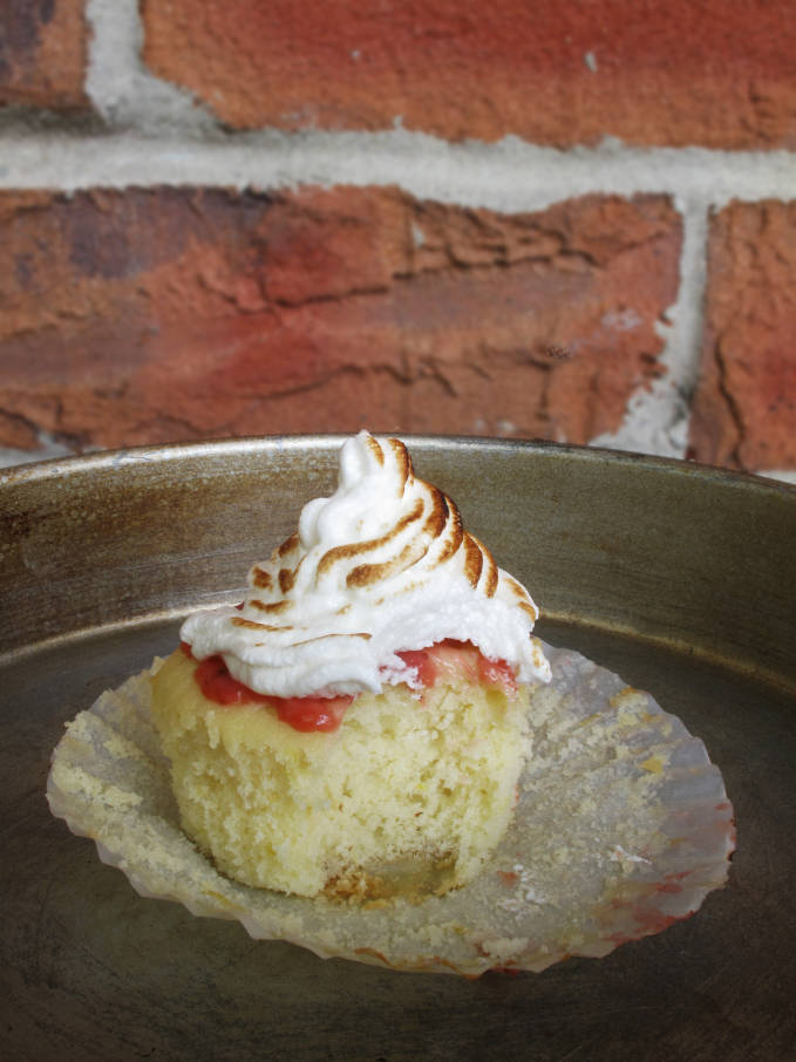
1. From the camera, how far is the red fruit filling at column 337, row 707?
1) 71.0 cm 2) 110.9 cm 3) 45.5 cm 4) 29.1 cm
4
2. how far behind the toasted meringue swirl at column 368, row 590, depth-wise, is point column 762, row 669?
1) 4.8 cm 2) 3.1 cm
1
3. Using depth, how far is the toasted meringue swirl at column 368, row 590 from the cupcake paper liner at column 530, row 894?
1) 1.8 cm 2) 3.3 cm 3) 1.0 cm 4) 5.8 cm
4
